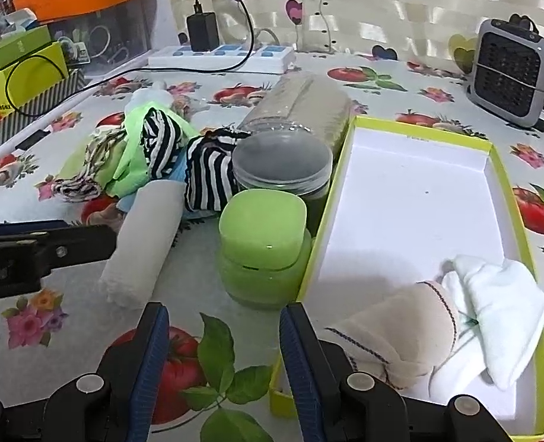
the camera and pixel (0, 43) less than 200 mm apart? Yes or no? No.
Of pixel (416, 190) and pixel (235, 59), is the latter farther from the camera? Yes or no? Yes.
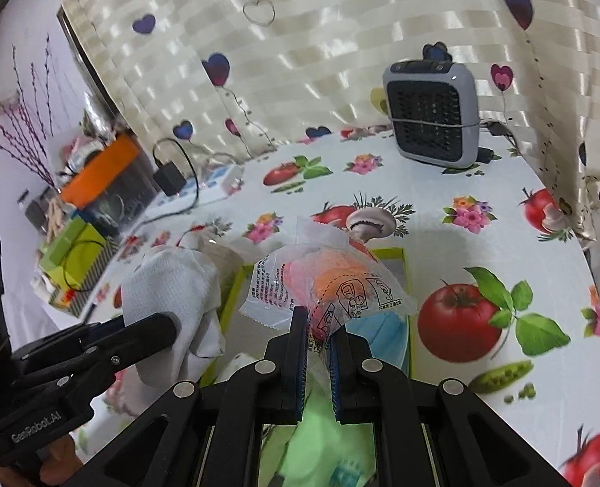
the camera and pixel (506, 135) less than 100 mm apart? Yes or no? No.
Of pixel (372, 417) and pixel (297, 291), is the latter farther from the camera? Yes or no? Yes.
